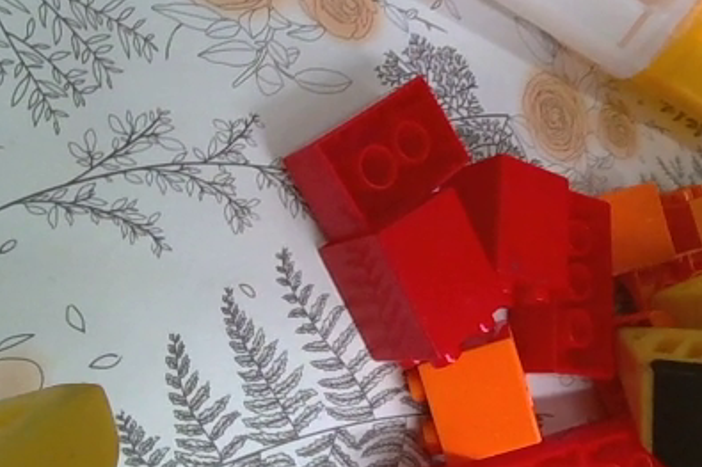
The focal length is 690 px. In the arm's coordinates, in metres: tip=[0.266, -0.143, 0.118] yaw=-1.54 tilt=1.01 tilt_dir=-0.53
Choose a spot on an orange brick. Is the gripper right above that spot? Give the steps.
Orange brick: at (477, 396)
Where the gripper would land: (179, 411)
Error right in the picture ≈ 0.077 m
Error up in the picture ≈ 0.003 m
Picture right, in the arm's axes = (cos(yaw), sin(yaw)) = (cos(-1.54), sin(-1.54)) = (0.031, -1.000)
Picture up, in the arm's axes = (-sin(yaw), cos(yaw)) = (1.000, 0.031)
Move = error right * picture right + error up * picture up = 0.077 * (0.031, -1.000) + 0.003 * (1.000, 0.031) = (0.005, -0.077) m
Target = tip + move = (0.266, -0.143) + (0.005, -0.077) = (0.271, -0.220) m
Distance to move = sqrt(0.005^2 + (-0.077)^2) = 0.077 m
Lined up (within 0.02 m)? 0.077 >= 0.02, so no
